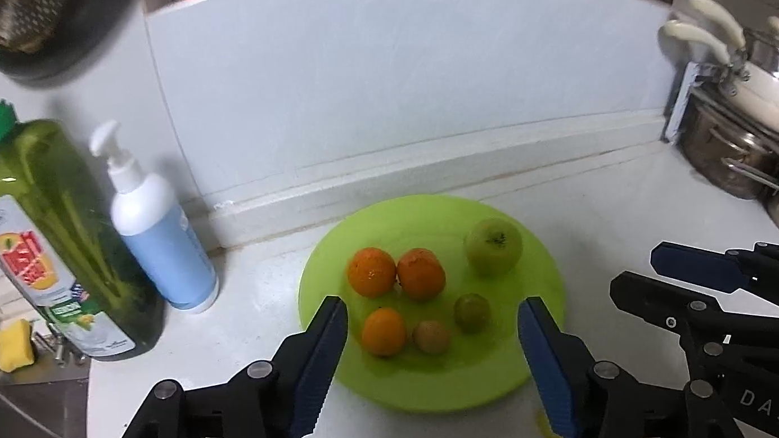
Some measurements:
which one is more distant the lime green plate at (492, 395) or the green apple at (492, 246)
The green apple
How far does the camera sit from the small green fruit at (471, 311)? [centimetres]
25.3 centimetres
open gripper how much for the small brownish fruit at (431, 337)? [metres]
0.028 metres
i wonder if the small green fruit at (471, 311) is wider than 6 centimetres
No
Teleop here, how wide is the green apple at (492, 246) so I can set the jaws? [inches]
1.9 inches
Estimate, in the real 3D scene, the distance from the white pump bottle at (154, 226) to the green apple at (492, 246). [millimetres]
266 millimetres
